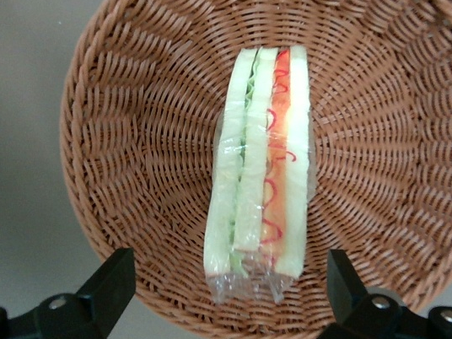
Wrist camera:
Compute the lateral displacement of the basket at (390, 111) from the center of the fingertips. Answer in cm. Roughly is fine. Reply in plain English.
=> Measured sideways from the fingers, the position of the basket at (390, 111) is 11 cm right.
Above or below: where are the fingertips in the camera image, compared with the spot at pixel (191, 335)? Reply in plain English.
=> The fingertips appear above the spot at pixel (191, 335) in the camera image.
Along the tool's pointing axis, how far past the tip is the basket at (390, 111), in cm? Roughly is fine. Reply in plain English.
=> Looking down the gripper's axis, the fingertips are behind the basket at (390, 111) by 9 cm.
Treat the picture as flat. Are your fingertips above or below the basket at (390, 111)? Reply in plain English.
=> In the picture, the fingertips are below the basket at (390, 111).
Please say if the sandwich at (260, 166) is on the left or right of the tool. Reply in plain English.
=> Compared with the jaws, the sandwich at (260, 166) is off to the right.
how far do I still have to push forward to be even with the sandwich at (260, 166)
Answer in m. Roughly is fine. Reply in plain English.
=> Projected onto the approach axis, the distance from the fingertips to the sandwich at (260, 166) comes to 0.01 m.
